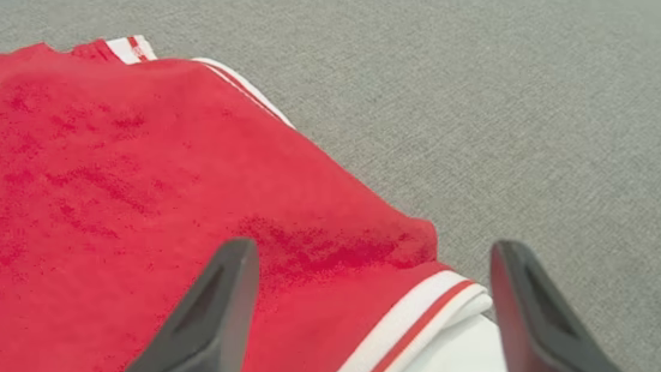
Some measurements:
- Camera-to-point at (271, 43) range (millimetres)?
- The distance between the lens and the point at (271, 43) is 329 millimetres.
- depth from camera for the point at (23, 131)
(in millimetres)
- The camera sees the point at (23, 131) at a depth of 191 millimetres.
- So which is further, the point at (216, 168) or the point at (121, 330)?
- Comparing the point at (216, 168) with the point at (121, 330), the object at greater depth is the point at (216, 168).
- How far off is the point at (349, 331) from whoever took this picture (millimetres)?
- Along the camera's viewing axis, the point at (349, 331) is 186 millimetres out.
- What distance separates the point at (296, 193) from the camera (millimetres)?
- Relative to the camera, the point at (296, 193) sits at a depth of 204 millimetres.
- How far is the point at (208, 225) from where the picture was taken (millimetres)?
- Along the camera's viewing axis, the point at (208, 225) is 186 millimetres out.
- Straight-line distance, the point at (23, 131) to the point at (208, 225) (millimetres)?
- Going straight from the point at (23, 131) to the point at (208, 225) covers 67 millimetres.
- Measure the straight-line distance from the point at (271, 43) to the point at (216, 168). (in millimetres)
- Straight-line distance, the point at (271, 43) to the point at (216, 168): 146 millimetres.
